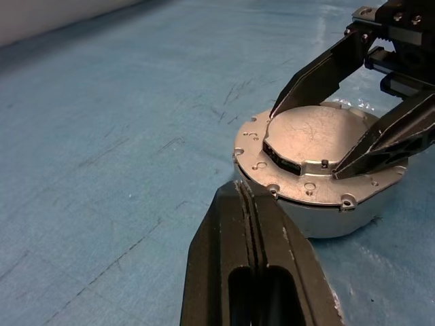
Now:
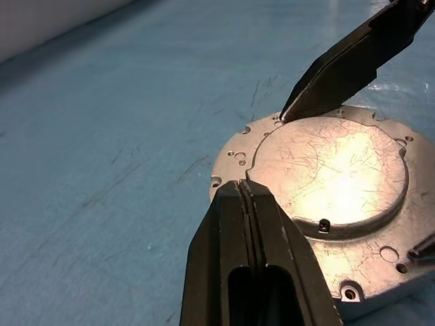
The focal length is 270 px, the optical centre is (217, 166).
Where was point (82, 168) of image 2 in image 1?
[80, 138]
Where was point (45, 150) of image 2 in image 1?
[48, 122]
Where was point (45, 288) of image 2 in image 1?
[46, 219]
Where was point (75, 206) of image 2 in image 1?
[73, 165]
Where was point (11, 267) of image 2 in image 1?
[18, 204]
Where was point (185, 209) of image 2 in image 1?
[160, 173]
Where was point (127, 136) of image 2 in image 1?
[119, 117]
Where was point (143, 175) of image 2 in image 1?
[130, 147]
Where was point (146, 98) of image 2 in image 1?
[138, 89]
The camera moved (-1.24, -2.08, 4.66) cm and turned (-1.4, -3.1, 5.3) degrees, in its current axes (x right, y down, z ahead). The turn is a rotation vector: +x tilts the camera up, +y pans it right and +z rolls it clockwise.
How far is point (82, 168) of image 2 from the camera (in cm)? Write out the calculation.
Same point in image 1: (80, 138)
Lens distortion: small
With the camera's turn undone = (80, 138) rotated by (1.4, 3.1, -5.3) degrees = (95, 144)
Shift in y = 144 − 168 = -24 px
Pixels from centre = 144 − 166 = -22 px
Depth = (focal length × move down − pixels from centre × move ahead) ÷ shift = (270 × (-2.08) − (-22) × 4.66) ÷ (-24) = (-561.6 − (-102.52)) ÷ (-24) = -459.08 ÷ (-24) = 19.1 cm
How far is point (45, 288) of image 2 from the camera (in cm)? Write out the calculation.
Same point in image 1: (46, 219)
Lens distortion: small
With the camera's turn undone = (46, 219) rotated by (1.4, 3.1, -5.3) degrees = (72, 225)
Shift in y = 225 − 288 = -63 px
Pixels from centre = 225 − 166 = 59 px
Depth = (focal length × move down − pixels from centre × move ahead) ÷ shift = (270 × (-2.08) − 59 × 4.66) ÷ (-63) = (-561.6 − 274.94) ÷ (-63) = -836.54 ÷ (-63) = 13.3 cm
